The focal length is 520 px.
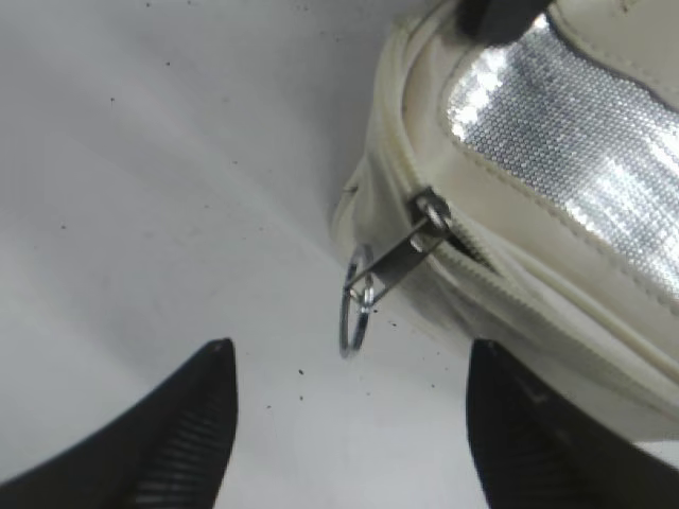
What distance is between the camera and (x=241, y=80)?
253 mm

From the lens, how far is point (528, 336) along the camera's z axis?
0.390ft

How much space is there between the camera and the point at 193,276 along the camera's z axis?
0.235 metres

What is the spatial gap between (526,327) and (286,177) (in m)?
0.156

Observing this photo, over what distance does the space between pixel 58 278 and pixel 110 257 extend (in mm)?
23

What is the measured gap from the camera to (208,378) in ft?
0.321

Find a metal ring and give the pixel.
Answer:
(353, 308)

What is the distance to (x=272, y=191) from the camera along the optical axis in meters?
0.247

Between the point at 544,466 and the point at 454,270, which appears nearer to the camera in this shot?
the point at 544,466

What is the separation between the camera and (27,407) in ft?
0.712

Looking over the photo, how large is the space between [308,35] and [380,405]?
182 millimetres

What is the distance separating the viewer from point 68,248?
0.753 feet

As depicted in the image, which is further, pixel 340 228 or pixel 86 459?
pixel 340 228

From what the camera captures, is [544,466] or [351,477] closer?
[544,466]

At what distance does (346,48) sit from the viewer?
263 mm

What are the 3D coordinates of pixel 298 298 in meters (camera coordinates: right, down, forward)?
(-0.019, 0.028, 0.240)

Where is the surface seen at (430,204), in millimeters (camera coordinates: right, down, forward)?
(19, -7, 109)

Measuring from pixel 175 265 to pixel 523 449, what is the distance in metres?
0.182
